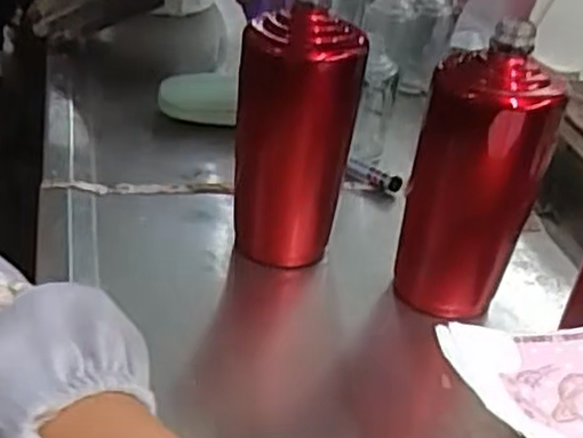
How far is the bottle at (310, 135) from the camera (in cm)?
58.9
